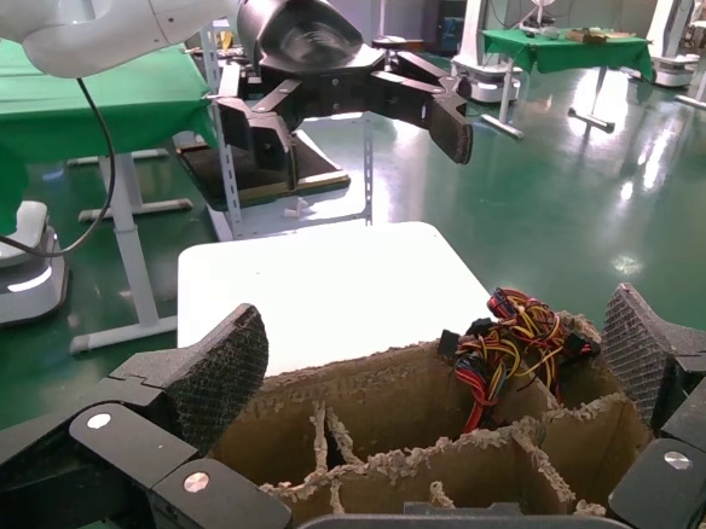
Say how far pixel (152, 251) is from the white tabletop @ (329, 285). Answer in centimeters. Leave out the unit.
153.1
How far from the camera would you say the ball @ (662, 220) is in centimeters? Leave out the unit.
no ball in view
